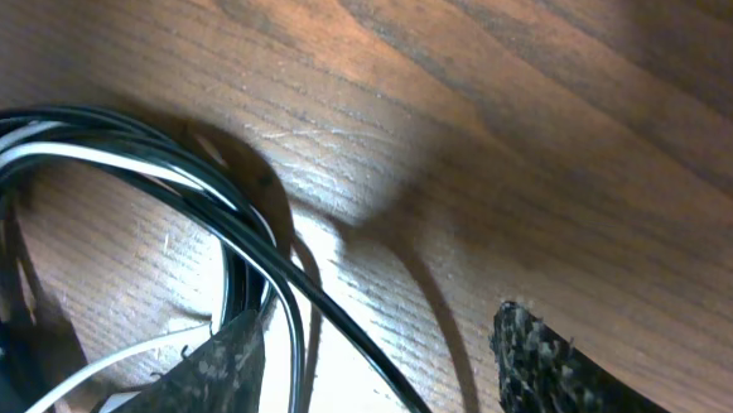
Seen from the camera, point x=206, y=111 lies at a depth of 4.9 inches.
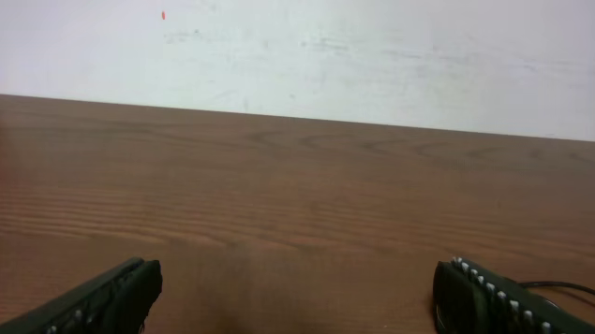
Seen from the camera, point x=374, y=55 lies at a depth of 21.4 inches.
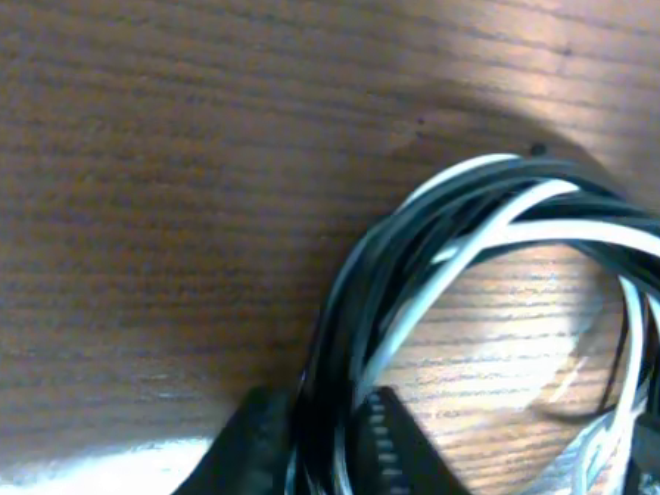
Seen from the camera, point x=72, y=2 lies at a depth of 2.7 inches.
